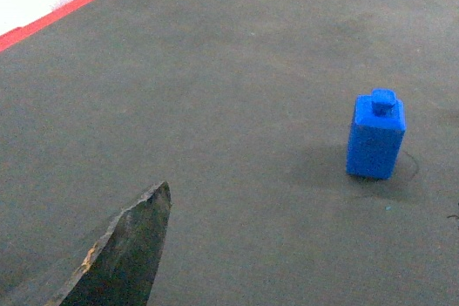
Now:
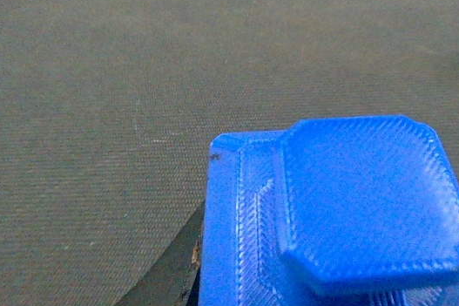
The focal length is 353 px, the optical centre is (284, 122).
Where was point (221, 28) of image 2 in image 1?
[328, 77]
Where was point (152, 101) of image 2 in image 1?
[295, 104]
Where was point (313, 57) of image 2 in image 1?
hidden
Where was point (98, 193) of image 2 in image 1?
[274, 134]
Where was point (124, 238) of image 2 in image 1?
[287, 151]
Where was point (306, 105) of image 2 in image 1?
hidden
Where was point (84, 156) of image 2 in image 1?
[266, 120]
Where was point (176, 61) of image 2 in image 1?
[305, 89]
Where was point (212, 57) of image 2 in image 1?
[324, 90]
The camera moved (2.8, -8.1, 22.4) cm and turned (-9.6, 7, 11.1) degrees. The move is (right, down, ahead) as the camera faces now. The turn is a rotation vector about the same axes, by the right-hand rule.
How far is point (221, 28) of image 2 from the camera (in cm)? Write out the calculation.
Same point in image 1: (328, 77)
Lens distortion: small
With the camera's turn undone = (328, 77) rotated by (9.6, -7, -11.1) degrees = (270, 12)
Disparity in x = 270 - 221 = 49 px
Pixels from centre = 270 - 284 = -14 px
Depth = (focal length × move right - pixels from centre × move ahead) / disparity = (353 × 2.8 - (-14) × 22.4) / 49 = (988.4 - (-313.6)) / 49 = 1302 / 49 = 26.6 cm
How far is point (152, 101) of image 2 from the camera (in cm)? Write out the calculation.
Same point in image 1: (295, 104)
Lens distortion: small
With the camera's turn undone = (295, 104) rotated by (9.6, -7, -11.1) degrees = (242, 46)
Disparity in x = 242 - 152 = 90 px
Pixels from centre = 242 - 284 = -42 px
Depth = (focal length × move right - pixels from centre × move ahead) / disparity = (353 × 2.8 - (-42) × 22.4) / 90 = (988.4 - (-940.8)) / 90 = 1929.2 / 90 = 21.4 cm
